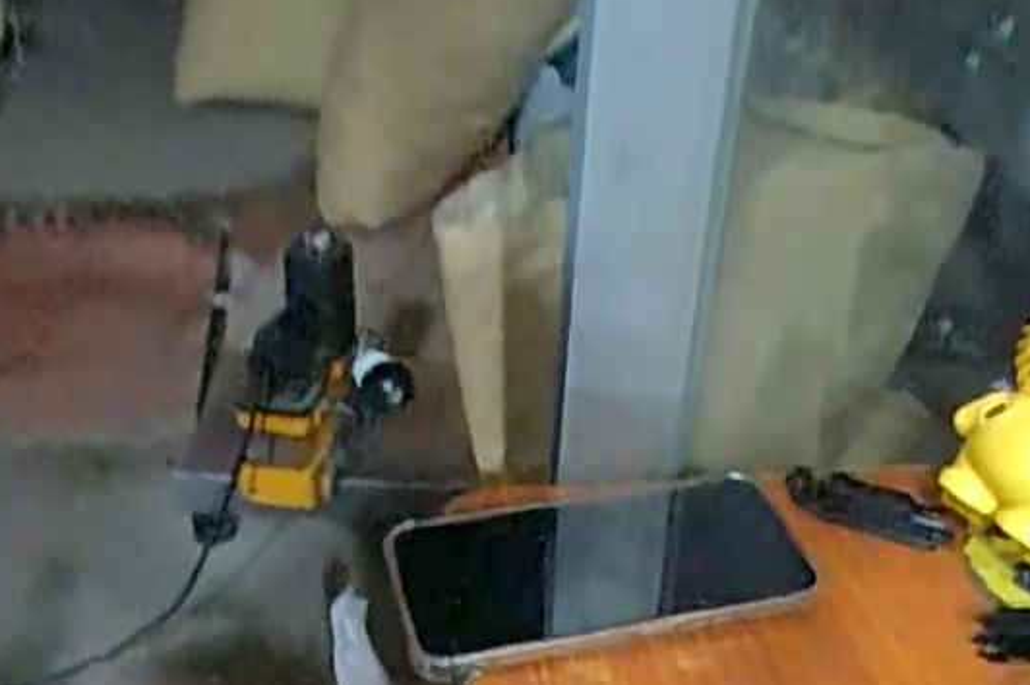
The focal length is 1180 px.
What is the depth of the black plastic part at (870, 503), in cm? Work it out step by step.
Endpoints: (784, 480), (953, 533)
Actual span ≈ 8.2 cm
Apparent span = sqrt((953 - 784)^2 + (533 - 480)^2) = 177 px
Depth = focal length * actual span / apparent span = 1180 * 8.2 / 177 = 54.7 cm
